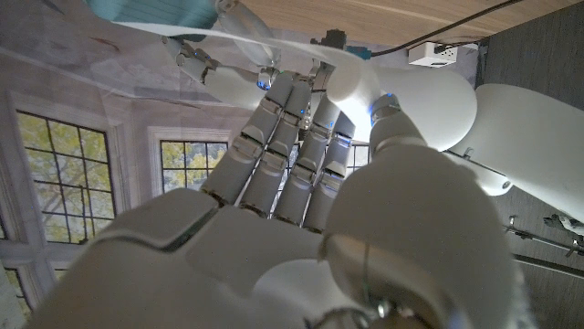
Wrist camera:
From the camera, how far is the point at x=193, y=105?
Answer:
0.536 m
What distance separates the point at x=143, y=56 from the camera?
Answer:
0.492 m
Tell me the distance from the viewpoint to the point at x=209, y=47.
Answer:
0.533 m
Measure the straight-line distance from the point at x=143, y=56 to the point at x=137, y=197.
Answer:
0.329 m
